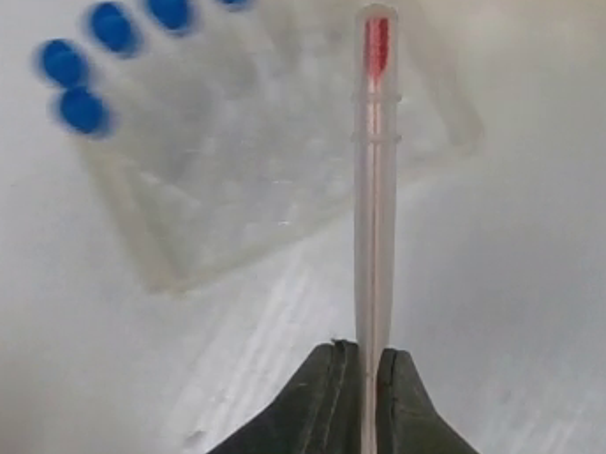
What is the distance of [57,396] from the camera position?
0.305 metres

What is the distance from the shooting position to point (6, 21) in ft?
1.057

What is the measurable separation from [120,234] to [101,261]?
0.013 meters

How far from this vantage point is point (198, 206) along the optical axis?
0.306 meters

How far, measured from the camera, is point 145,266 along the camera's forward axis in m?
0.307

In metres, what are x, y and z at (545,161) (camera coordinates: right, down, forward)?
(0.097, -0.026, 0.299)

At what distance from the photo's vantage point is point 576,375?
0.288 metres

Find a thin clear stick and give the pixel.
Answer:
(374, 199)

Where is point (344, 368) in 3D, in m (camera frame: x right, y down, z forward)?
(0.007, 0.023, 0.123)

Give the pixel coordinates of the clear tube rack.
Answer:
(256, 182)

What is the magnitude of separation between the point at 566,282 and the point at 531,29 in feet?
0.339

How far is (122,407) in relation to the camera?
30.2 cm

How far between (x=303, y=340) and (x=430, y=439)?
0.209 metres

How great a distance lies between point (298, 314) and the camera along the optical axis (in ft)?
0.985

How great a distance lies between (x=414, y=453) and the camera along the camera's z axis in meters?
0.087

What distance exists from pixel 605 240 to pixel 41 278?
22.2 centimetres
